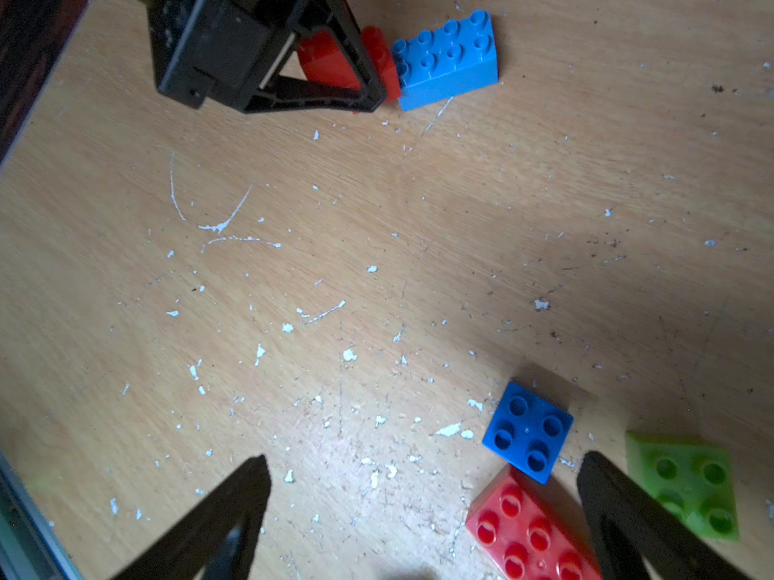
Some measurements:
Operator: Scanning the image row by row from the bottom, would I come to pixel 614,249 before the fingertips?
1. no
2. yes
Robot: 1. no
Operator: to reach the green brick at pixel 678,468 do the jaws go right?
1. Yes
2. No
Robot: 1. Yes
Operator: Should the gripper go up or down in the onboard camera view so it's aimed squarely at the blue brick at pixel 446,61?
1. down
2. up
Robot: 2. up
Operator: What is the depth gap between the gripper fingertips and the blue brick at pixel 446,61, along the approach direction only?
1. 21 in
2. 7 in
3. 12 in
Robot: 2. 7 in
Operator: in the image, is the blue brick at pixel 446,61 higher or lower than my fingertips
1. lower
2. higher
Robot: 2. higher
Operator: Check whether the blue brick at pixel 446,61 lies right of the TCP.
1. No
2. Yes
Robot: 2. Yes
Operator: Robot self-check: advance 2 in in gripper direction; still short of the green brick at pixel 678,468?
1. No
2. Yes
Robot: 1. No
